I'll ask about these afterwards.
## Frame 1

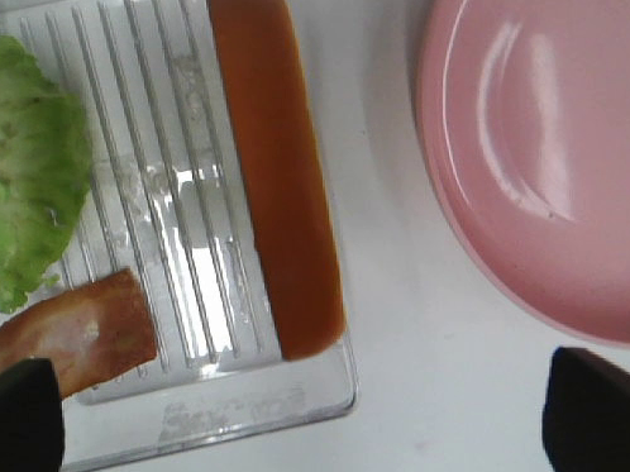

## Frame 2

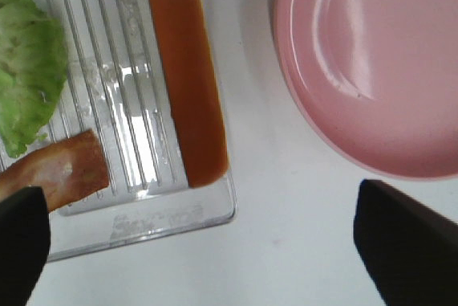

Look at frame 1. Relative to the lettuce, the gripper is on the right.
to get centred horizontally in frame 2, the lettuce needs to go right.
